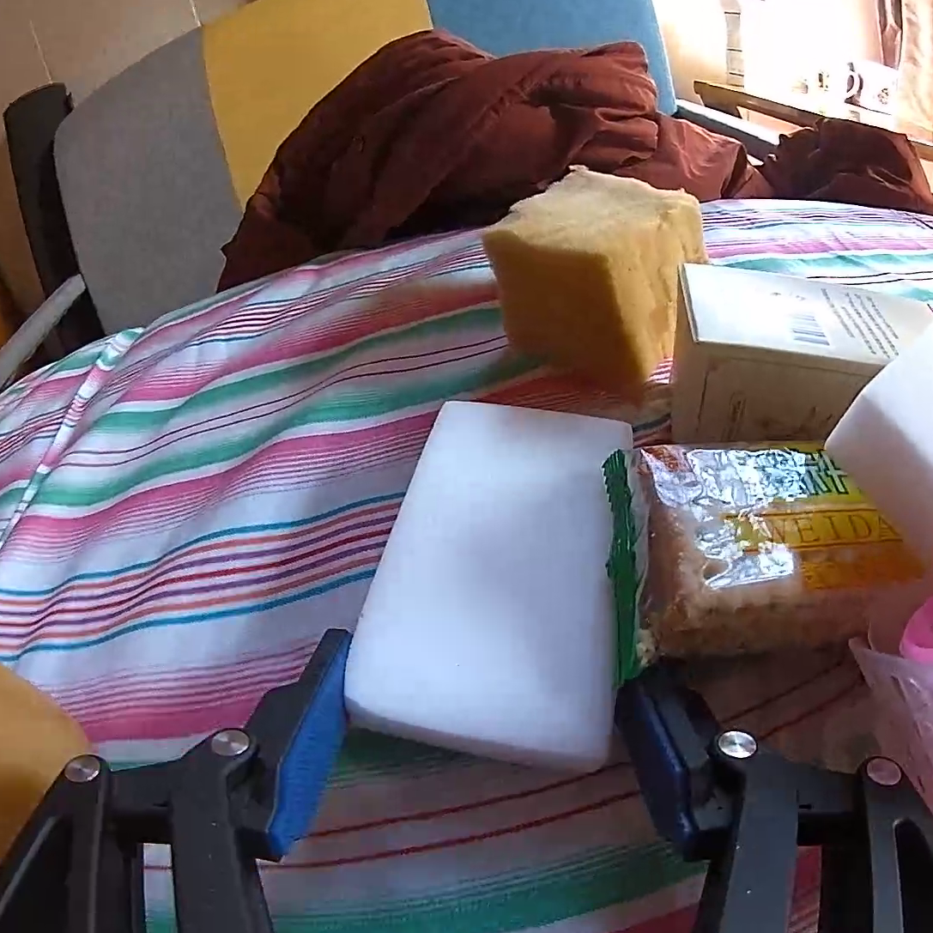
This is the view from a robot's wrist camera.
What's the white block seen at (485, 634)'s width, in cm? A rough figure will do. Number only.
6

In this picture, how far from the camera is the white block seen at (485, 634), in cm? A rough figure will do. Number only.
11

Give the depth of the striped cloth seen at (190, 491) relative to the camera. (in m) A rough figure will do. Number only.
0.19

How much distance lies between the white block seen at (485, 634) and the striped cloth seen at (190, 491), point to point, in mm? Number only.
147

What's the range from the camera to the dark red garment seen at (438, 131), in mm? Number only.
243

